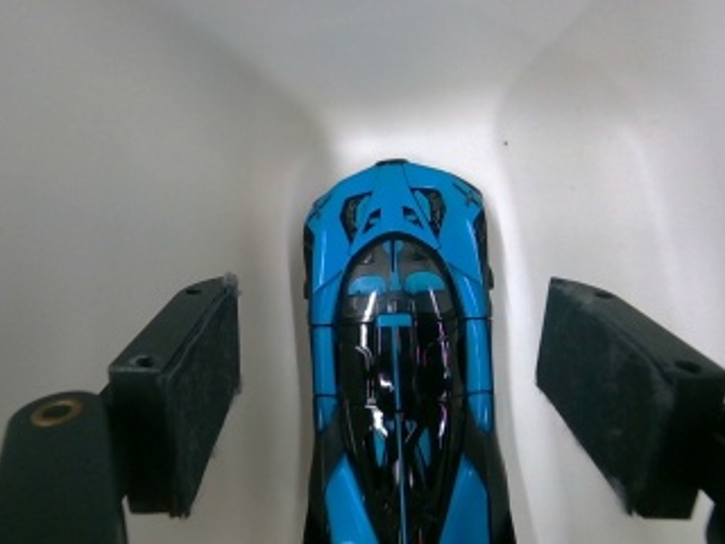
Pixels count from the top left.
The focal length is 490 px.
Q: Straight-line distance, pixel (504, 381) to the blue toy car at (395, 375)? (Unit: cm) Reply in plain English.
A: Pixel (504, 381) and the blue toy car at (395, 375) are 5.0 cm apart.
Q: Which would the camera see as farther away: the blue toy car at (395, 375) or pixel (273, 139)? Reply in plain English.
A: When the blue toy car at (395, 375) and pixel (273, 139) are compared by camera distance, the farther is pixel (273, 139).
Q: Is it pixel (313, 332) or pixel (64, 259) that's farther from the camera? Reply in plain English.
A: Of pixel (313, 332) and pixel (64, 259), the more remote from the camera is pixel (64, 259).
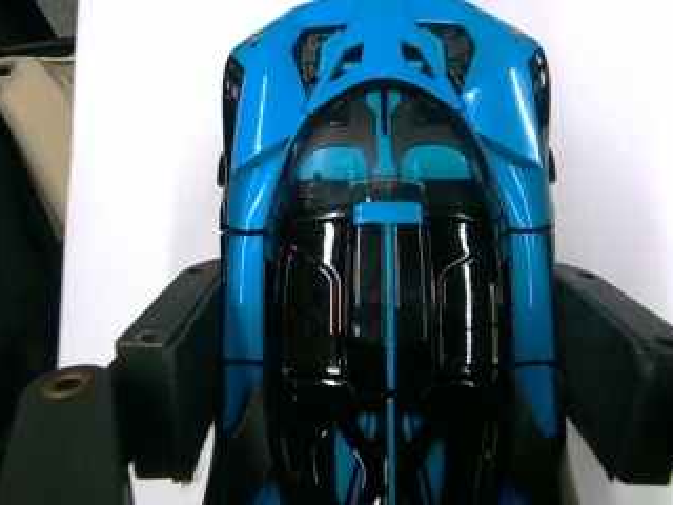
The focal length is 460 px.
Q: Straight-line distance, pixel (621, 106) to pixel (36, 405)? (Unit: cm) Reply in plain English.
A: Pixel (621, 106) and pixel (36, 405) are 16.9 cm apart.
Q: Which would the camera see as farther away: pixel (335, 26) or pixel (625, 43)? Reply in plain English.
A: When pixel (335, 26) and pixel (625, 43) are compared by camera distance, the farther is pixel (625, 43).
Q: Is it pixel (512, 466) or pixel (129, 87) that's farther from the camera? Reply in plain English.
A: Of pixel (512, 466) and pixel (129, 87), the more remote from the camera is pixel (129, 87).
